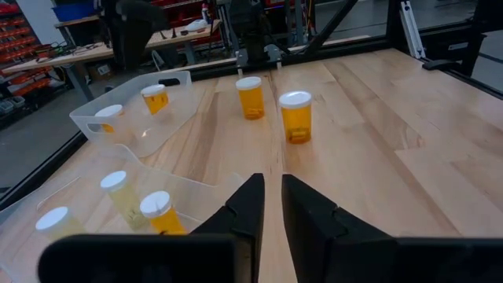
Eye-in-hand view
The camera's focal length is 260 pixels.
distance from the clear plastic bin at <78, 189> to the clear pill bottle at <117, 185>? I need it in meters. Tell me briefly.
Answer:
They're about 0.162 meters apart.
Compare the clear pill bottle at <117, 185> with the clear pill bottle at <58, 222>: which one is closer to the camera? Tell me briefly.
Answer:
The clear pill bottle at <58, 222>, by the look of it.
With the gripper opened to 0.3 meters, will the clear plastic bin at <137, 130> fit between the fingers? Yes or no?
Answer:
Yes
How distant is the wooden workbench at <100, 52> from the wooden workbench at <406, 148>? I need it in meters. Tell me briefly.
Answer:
About 2.566 meters apart.
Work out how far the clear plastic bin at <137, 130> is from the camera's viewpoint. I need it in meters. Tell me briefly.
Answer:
Somewhere near 0.434 meters.
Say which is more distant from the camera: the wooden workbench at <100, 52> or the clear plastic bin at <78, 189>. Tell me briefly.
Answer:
The wooden workbench, I'd say.
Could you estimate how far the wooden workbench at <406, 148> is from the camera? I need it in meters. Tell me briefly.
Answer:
0.327 meters.
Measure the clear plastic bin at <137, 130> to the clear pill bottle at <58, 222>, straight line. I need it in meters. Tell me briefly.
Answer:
Roughly 0.231 meters.
